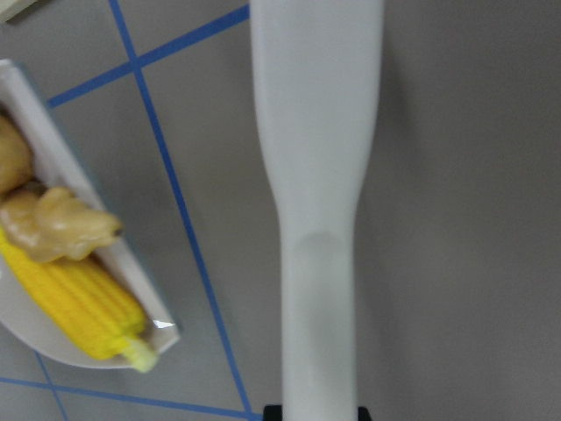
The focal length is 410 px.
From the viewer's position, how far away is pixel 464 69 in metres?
0.267

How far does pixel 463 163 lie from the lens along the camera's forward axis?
0.284 meters

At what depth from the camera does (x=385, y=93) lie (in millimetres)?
293

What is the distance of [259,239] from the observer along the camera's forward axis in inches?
15.09

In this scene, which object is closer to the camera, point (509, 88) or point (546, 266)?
point (509, 88)

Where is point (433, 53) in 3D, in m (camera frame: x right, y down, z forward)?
(0.102, -0.104, 0.272)

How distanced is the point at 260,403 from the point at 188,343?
0.352 feet

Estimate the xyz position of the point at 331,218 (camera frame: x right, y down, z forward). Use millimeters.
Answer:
(16, 3, 133)

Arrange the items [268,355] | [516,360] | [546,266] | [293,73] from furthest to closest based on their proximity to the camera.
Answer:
[268,355] → [516,360] → [546,266] → [293,73]

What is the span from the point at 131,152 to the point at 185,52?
0.124 m

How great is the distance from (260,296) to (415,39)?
265 millimetres

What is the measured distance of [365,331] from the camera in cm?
36.4

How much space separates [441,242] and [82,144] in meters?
0.382

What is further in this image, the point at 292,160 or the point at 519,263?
the point at 519,263

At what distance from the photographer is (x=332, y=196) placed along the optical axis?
132mm

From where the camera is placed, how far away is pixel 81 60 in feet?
1.348

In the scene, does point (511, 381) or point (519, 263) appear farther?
point (511, 381)

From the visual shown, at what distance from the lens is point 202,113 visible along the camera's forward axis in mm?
367

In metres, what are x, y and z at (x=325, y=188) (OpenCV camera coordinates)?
(0.014, -0.007, 0.132)

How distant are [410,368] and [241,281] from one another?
0.176 m

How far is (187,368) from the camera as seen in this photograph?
49.3 centimetres

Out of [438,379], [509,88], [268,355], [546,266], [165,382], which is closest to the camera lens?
[509,88]

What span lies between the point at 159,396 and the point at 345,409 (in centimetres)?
48.0
